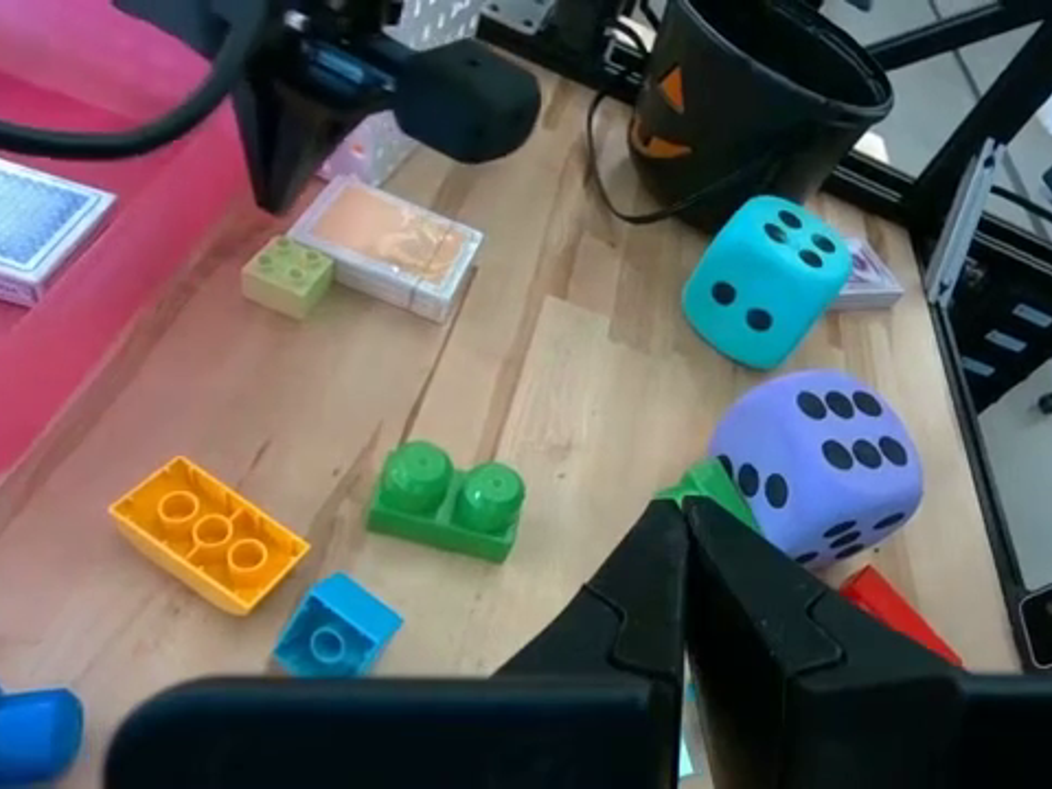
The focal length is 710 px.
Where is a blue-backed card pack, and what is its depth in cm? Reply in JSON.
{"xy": [5, 218], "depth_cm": 31.0}
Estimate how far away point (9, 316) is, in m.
0.305
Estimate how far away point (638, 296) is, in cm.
47.4
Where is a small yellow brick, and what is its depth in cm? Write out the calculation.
Location: (288, 275)
Endpoints: (271, 307), (302, 246)
Size in pixels = √((302 - 271)² + (307 - 246)²) = 68 px
True size ≈ 3.5 cm
Distance = focal length × true size / size in pixels = 710 × 3.5 / 68 = 36.5 cm
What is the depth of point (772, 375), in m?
0.476
